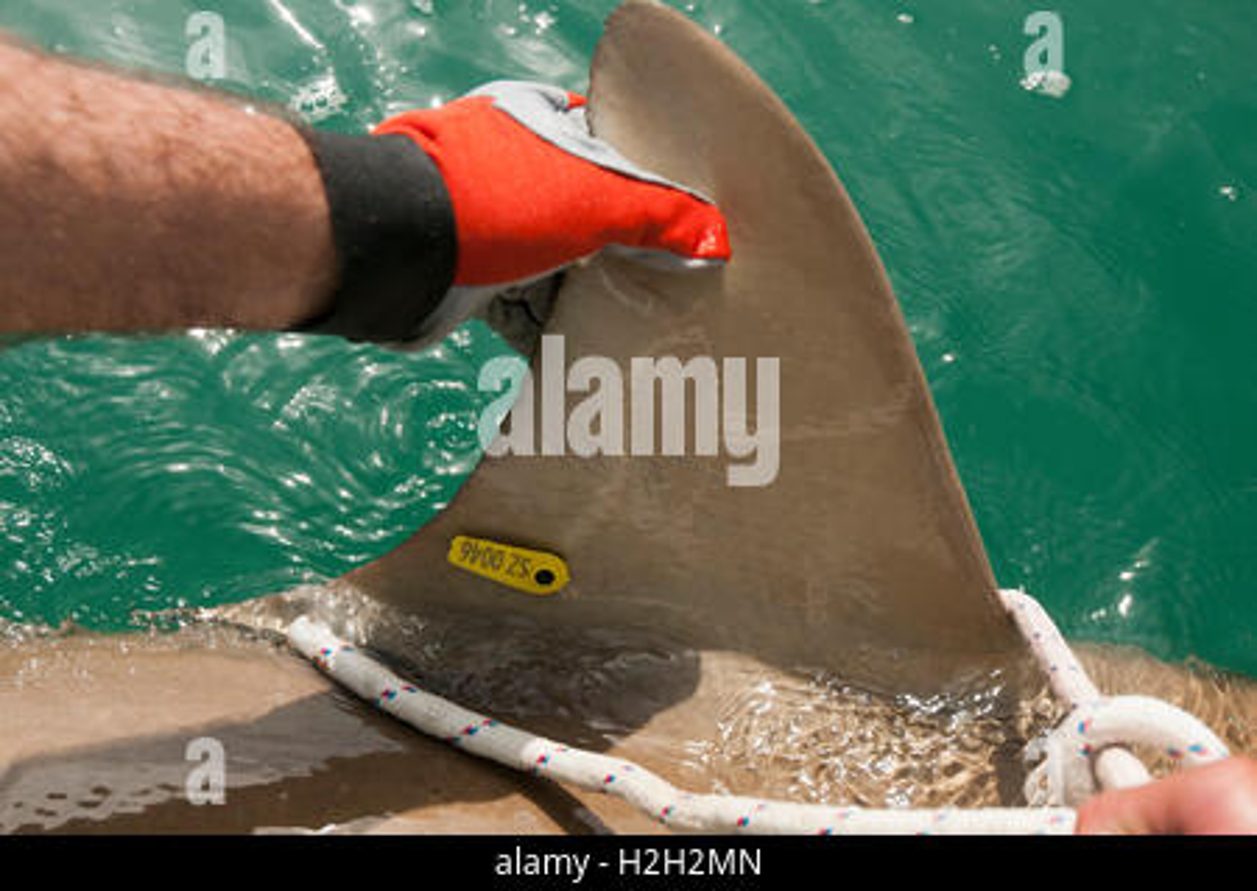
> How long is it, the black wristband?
7.8 centimeters.
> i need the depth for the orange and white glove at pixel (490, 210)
60.7 centimeters.
